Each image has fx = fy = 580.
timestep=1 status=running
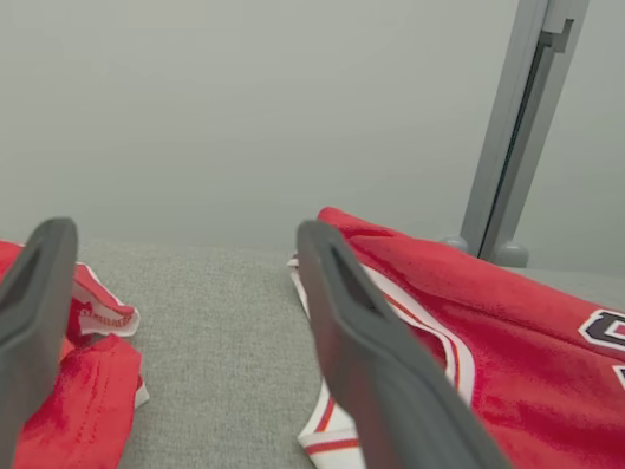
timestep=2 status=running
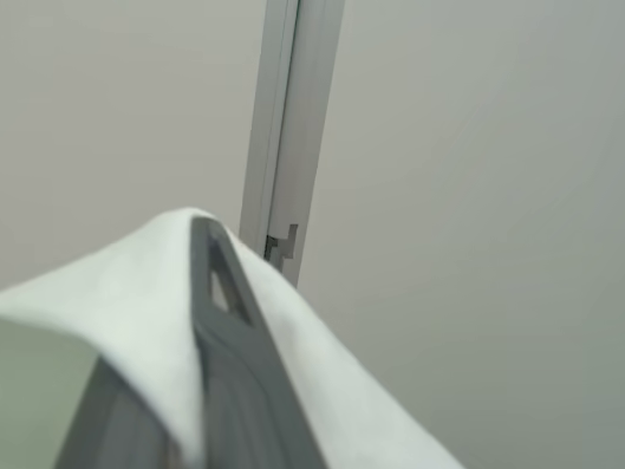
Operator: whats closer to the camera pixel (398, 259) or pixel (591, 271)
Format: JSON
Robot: {"answer": "pixel (398, 259)"}
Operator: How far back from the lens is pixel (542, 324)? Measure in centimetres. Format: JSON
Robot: {"answer_cm": 73.0}
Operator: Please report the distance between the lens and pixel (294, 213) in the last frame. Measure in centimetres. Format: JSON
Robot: {"answer_cm": 54.6}
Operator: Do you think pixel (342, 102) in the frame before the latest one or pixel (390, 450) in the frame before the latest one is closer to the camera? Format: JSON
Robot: {"answer": "pixel (390, 450) in the frame before the latest one"}
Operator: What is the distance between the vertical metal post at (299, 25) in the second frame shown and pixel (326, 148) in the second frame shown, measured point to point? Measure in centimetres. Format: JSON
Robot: {"answer_cm": 11.2}
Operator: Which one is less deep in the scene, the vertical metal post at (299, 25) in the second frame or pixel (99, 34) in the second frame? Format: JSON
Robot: {"answer": "pixel (99, 34) in the second frame"}
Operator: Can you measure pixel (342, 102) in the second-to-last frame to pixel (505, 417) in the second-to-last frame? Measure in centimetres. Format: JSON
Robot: {"answer_cm": 44.6}
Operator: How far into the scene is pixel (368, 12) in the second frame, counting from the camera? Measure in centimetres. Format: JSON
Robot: {"answer_cm": 50.8}
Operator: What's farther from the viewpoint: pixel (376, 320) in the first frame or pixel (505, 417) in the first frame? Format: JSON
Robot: {"answer": "pixel (505, 417) in the first frame"}
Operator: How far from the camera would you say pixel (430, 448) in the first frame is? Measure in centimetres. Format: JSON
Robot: {"answer_cm": 7.0}
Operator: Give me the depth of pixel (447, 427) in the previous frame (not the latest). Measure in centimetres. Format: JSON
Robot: {"answer_cm": 7.2}
